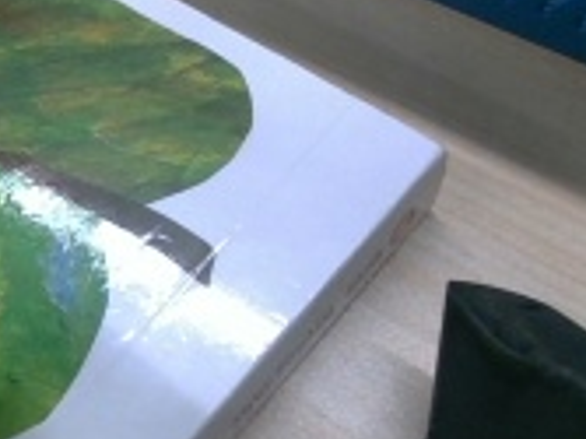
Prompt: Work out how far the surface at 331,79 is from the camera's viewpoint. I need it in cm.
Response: The surface at 331,79 has a depth from the camera of 14.5 cm.

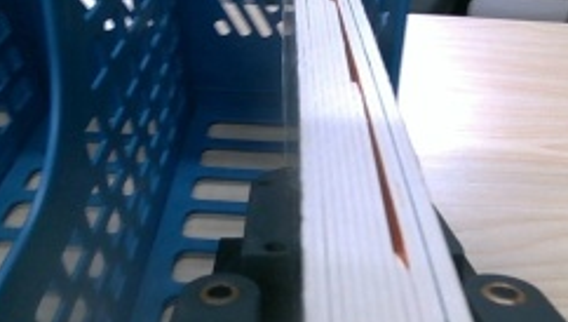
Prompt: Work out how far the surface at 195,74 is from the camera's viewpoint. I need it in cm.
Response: The surface at 195,74 has a depth from the camera of 28.5 cm.

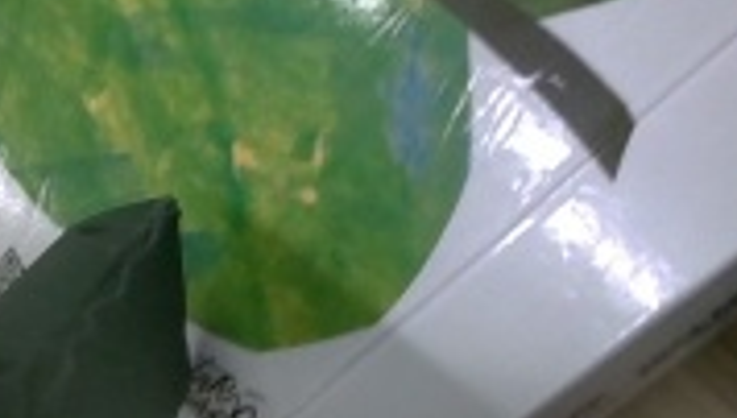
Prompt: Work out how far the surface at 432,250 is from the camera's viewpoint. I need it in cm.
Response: The surface at 432,250 has a depth from the camera of 8.1 cm.

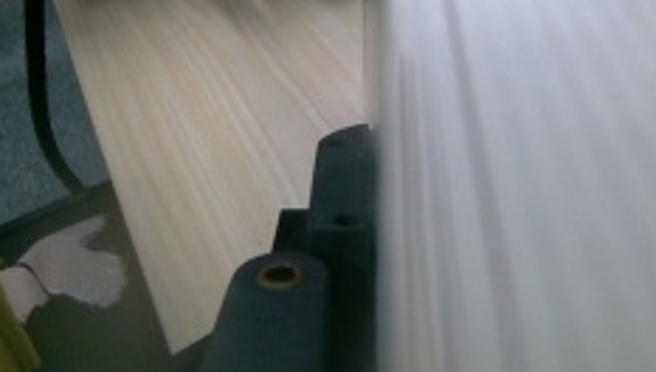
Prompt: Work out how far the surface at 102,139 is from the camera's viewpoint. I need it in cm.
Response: The surface at 102,139 has a depth from the camera of 27.0 cm.

